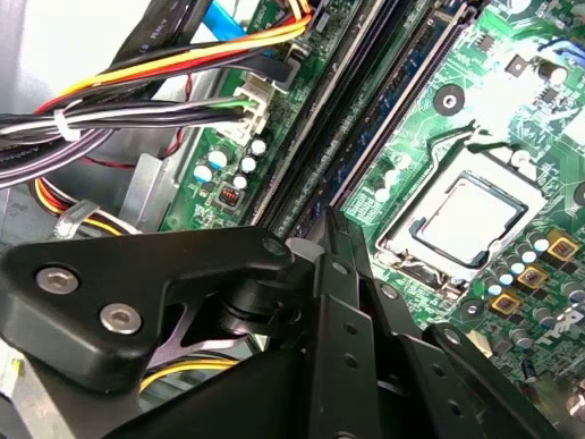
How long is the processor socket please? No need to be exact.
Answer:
3 inches.
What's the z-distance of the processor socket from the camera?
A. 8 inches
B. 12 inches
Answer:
A.
